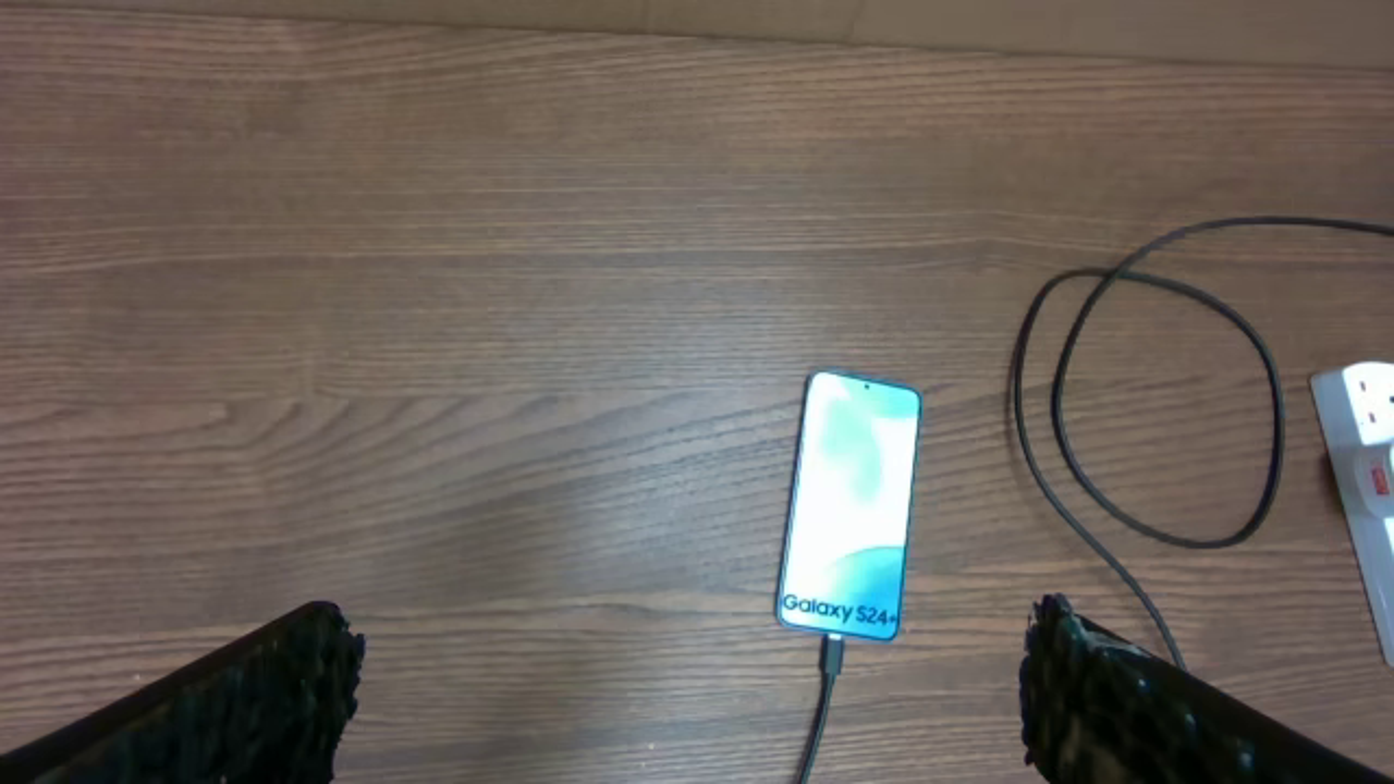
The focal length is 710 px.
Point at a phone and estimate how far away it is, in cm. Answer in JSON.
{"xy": [859, 434], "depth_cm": 44.6}
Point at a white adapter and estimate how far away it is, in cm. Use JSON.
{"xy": [1353, 390], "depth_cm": 48.6}
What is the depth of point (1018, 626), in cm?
44.3
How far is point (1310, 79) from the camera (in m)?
0.57
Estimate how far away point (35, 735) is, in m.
0.36
